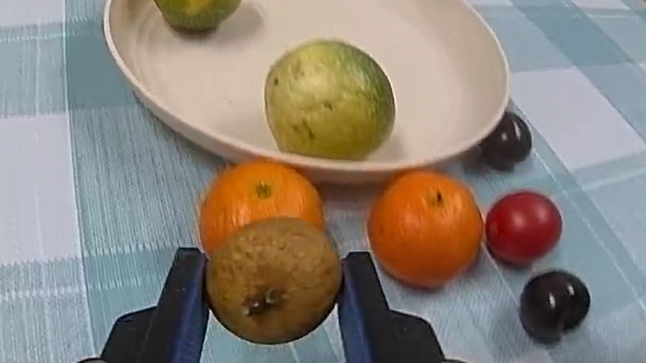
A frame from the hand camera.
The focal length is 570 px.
Placing cropped thumbnails of the red tomato at (522, 226) and the small brown fruit at (275, 276) side by side in their original left-to-right order, which would be at the right end, the small brown fruit at (275, 276) or the red tomato at (522, 226)?
the red tomato
For a grab at the centre of this view, which way should the robot correct to get the orange at (424, 226), left or right?
right
Tap the red tomato at (522, 226) on its right side, camera view. Does the red tomato at (522, 226) end up farther or closer, relative to the orange at (424, 226)?
closer
Assuming identical actual sizes, which would cover more pixels: the red tomato at (522, 226) or the small brown fruit at (275, 276)?
the small brown fruit
